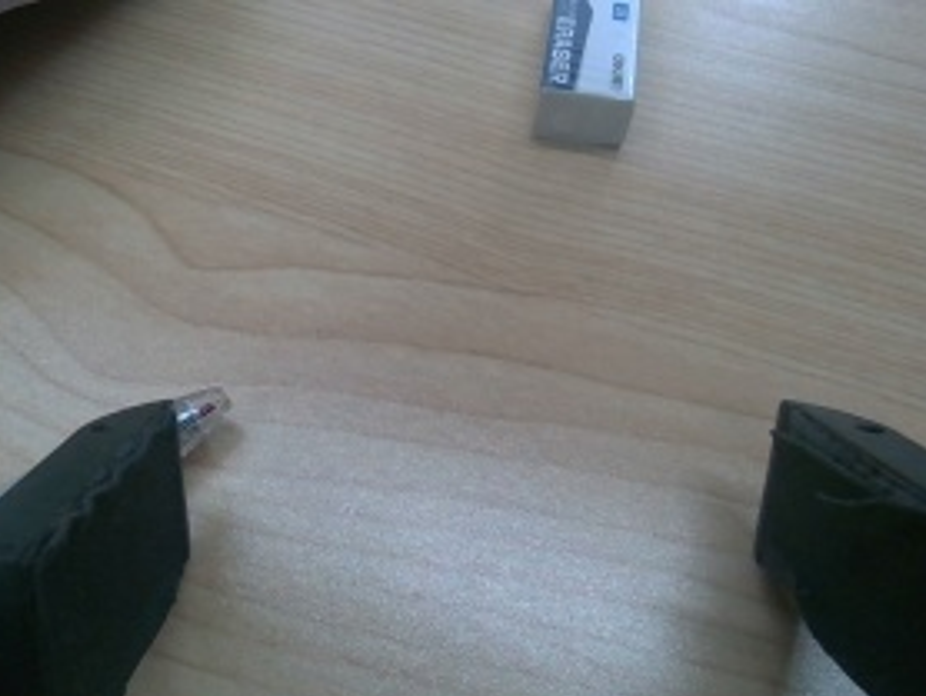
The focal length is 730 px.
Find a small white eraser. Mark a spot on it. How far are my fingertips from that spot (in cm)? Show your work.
Where the fingertips would meet: at (465, 441), depth: about 11.2 cm
Small white eraser: at (604, 34), depth: about 13.9 cm
Forward = object depth - fingertip depth = 13.9 - 11.2 = 2.7 cm
Right of the fingertips: about 2.9 cm
Down from the fingertips: about -7.7 cm
Distance = sqrt(forward^2 + right^2 + down^2) = sqrt(2.7^2 + 2.9^2 + (-7.7)^2) = 8.7 cm
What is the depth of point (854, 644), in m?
0.074
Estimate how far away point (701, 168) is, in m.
0.137
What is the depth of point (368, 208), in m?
0.133
